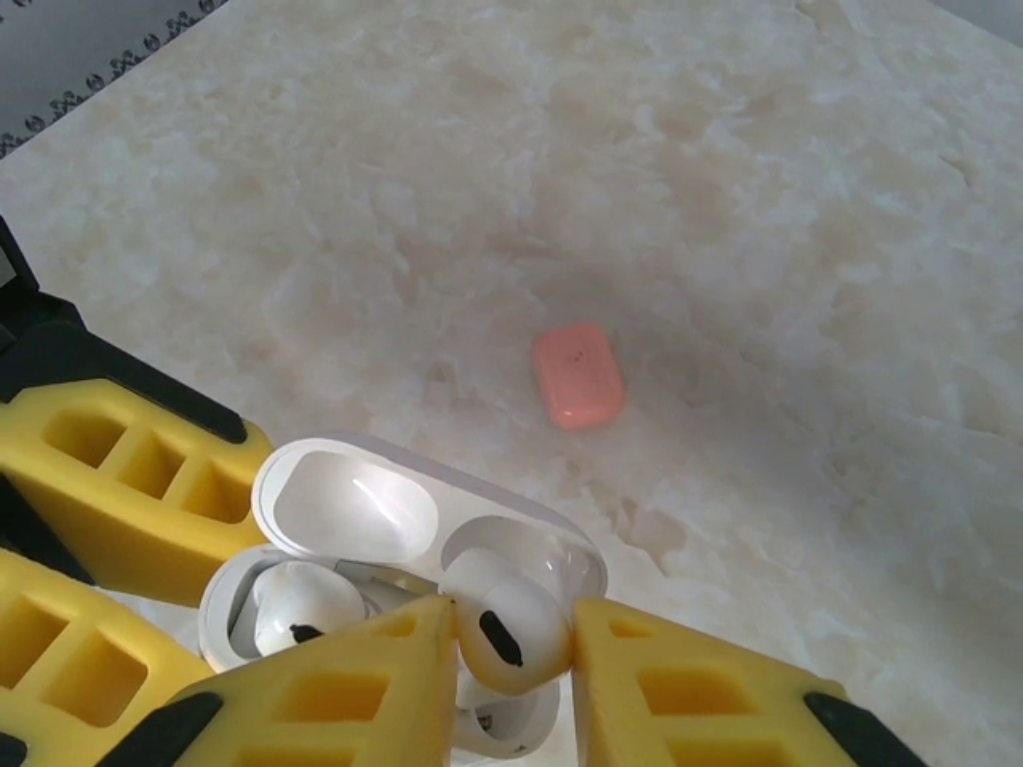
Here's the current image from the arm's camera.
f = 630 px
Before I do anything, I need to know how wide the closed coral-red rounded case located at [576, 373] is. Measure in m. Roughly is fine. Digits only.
0.05
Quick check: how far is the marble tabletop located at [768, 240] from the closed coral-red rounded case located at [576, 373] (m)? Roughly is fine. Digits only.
0.16
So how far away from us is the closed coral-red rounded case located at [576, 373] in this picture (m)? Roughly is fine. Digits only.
0.35
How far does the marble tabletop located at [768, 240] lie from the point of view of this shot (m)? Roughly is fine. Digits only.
0.39
